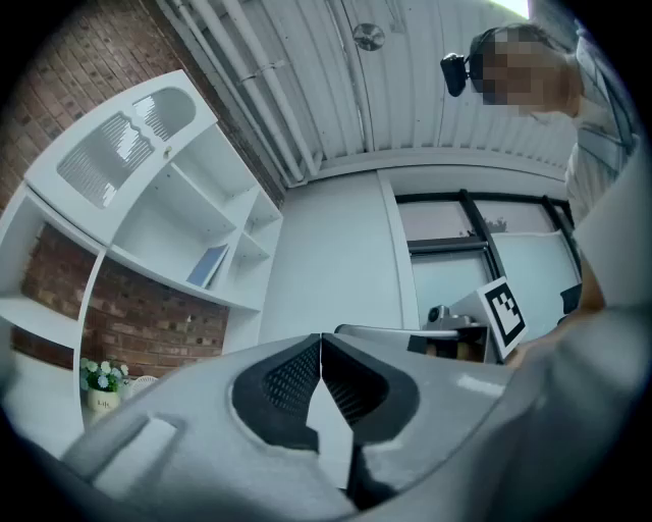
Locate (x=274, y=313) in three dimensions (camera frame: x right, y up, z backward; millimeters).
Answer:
(-370, -399, -1058)

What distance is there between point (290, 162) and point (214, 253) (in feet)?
3.606

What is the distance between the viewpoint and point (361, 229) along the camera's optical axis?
1211 millimetres

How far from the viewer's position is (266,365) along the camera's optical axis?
64 millimetres

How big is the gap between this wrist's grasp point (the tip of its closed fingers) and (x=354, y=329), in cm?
2.0

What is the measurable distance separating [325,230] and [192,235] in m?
0.957

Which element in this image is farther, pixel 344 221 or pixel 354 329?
pixel 344 221

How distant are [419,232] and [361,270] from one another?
95.0cm

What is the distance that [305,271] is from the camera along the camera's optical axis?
115.9cm

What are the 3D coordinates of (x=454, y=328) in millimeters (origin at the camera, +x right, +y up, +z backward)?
(104, -56, -95)

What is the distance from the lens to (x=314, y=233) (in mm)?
1313

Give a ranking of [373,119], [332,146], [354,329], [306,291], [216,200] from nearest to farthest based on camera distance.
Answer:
[354,329] < [216,200] < [306,291] < [373,119] < [332,146]

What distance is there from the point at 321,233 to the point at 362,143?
46.55 inches

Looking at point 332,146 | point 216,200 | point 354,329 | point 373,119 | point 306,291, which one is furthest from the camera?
point 332,146

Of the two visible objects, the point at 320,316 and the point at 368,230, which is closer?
the point at 320,316

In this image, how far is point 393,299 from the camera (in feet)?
2.967

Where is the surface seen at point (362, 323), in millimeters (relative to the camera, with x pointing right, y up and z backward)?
(226, -397, -885)

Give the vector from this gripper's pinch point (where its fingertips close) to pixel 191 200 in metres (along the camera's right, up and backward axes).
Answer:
(-0.548, 0.290, -0.371)

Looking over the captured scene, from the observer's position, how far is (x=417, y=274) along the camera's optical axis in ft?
4.221

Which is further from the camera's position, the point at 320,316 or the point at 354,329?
the point at 320,316

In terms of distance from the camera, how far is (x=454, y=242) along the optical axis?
1258 mm

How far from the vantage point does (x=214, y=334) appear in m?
0.742

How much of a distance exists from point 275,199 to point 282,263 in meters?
0.764

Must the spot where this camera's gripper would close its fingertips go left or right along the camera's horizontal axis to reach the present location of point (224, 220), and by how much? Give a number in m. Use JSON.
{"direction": "left", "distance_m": 0.452}

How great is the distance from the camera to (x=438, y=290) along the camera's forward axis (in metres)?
1.171

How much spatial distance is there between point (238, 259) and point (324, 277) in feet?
1.961

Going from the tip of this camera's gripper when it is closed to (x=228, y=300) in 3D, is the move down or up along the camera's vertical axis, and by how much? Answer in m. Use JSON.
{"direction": "down", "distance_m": 0.119}
